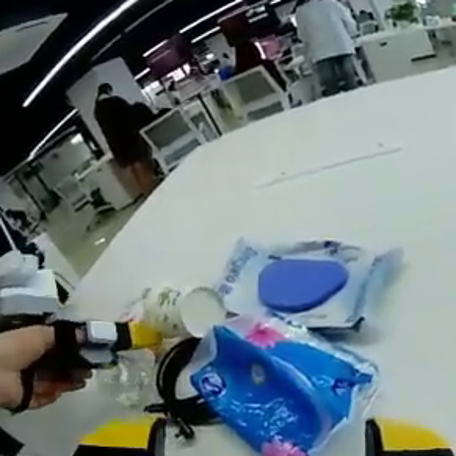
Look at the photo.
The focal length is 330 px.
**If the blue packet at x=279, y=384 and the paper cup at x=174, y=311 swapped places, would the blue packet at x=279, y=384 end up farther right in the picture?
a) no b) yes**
a

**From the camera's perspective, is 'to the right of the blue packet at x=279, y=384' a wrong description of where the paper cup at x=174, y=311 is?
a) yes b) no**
a

